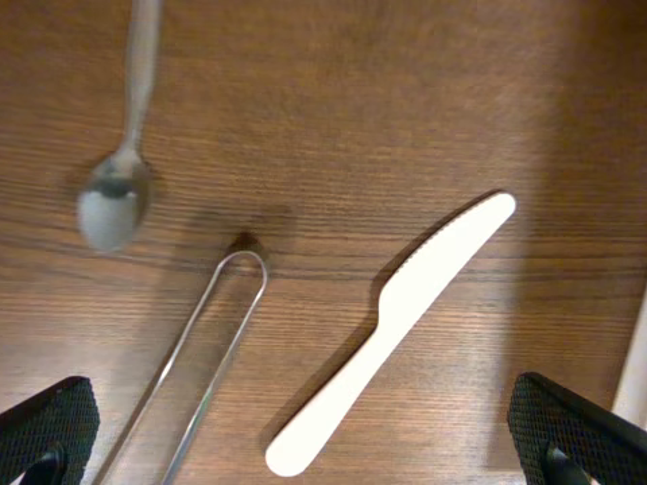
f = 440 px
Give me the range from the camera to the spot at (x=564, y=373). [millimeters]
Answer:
225 millimeters
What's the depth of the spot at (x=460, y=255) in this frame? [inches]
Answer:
7.9 inches
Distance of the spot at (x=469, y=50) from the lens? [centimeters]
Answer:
18.1 centimeters
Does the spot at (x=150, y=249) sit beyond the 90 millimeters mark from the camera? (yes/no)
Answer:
yes
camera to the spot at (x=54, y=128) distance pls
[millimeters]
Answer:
178 millimeters
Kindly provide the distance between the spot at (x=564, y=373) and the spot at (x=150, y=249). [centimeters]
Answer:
21.2 centimeters
